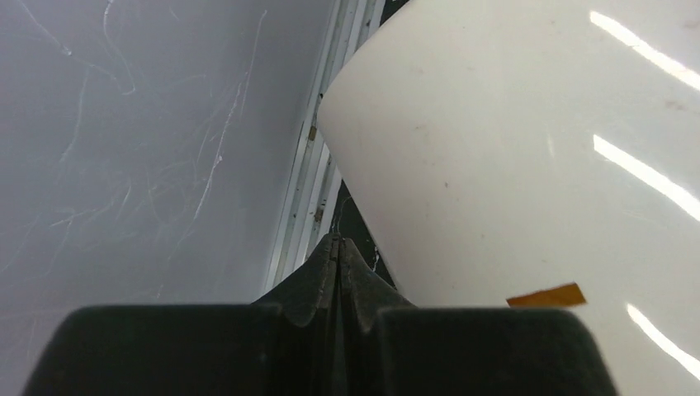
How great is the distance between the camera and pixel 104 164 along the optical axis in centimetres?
16.6

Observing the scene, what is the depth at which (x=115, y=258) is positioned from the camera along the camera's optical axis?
18.9cm

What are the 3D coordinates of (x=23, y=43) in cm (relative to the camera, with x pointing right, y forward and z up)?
(-11.1, 12.2, 5.5)

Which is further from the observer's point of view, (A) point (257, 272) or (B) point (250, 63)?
(A) point (257, 272)

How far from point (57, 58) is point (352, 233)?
279 mm

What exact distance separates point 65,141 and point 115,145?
0.082ft

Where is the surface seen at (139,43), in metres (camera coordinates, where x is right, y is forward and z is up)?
(-0.096, 0.167, 0.075)

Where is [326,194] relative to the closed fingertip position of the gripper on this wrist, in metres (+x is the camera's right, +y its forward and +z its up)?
(-0.017, 0.250, 0.026)

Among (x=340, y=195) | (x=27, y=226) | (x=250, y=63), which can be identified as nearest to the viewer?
(x=27, y=226)

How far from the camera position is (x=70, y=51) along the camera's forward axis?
137 millimetres

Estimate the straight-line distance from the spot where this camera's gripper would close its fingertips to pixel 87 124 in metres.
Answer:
0.12

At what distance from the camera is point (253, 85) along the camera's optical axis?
0.28m

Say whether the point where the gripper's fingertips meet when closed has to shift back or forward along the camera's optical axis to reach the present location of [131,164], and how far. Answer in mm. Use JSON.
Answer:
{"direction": "forward", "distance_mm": 33}

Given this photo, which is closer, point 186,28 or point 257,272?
point 186,28

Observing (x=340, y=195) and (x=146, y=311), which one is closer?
(x=146, y=311)

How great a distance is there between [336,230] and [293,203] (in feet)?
0.27

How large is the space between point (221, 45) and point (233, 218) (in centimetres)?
14.2

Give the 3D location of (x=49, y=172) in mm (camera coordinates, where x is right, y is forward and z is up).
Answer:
(-119, 142, 12)

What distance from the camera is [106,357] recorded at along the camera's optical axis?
31mm

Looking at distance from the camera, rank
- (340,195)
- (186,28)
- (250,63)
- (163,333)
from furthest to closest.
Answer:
(340,195) → (250,63) → (186,28) → (163,333)

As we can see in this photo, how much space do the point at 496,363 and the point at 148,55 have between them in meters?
0.20

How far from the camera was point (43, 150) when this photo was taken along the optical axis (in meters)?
0.14

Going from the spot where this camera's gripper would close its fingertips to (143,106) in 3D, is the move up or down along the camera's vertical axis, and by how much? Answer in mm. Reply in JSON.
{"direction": "up", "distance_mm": 66}

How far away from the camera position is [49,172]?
142 millimetres

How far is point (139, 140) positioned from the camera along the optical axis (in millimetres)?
183

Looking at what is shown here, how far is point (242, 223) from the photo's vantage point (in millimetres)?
330

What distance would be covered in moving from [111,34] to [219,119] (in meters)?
0.10
